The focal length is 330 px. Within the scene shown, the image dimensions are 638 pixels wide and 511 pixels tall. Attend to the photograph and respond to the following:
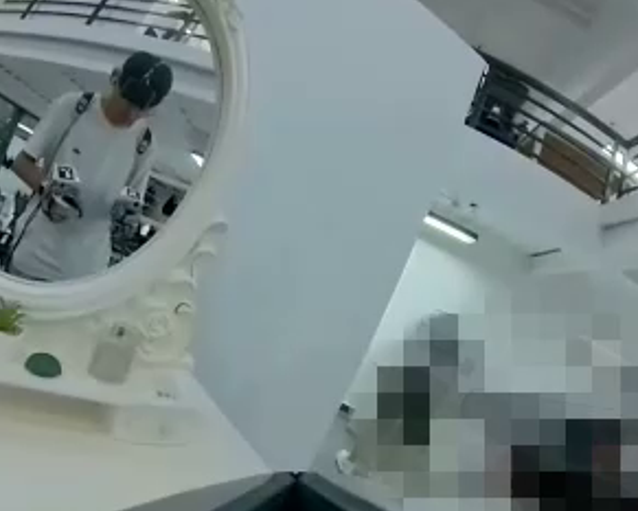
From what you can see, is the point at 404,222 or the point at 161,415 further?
the point at 404,222

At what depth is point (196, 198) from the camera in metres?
0.572

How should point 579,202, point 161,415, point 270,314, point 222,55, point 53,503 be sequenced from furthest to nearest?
1. point 579,202
2. point 270,314
3. point 222,55
4. point 161,415
5. point 53,503

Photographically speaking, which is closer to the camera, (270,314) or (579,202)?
(270,314)

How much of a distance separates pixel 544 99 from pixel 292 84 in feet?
10.655

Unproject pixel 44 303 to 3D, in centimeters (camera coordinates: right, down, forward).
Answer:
(-42.5, 6.2, 41.9)

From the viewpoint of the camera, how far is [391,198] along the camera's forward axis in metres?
0.948

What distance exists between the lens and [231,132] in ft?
1.924

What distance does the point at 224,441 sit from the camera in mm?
591

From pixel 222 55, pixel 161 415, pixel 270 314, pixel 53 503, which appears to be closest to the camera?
pixel 53 503

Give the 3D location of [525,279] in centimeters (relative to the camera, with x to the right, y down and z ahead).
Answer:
(266.9, 24.6, 392.5)

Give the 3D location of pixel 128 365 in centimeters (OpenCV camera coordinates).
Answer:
(-31.6, 17.4, 47.7)

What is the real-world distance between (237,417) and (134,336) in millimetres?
480

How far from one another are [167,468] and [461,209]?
3679 millimetres

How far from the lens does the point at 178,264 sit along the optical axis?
0.566 metres

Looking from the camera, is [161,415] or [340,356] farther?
[340,356]

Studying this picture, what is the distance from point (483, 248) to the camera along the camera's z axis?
394.8cm

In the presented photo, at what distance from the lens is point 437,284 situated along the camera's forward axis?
387.1 centimetres

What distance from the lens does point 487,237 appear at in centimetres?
395.4

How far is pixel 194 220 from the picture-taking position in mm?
570

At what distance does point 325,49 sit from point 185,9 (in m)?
0.559

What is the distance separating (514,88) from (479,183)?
1051mm

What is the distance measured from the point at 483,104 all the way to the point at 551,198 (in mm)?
1051
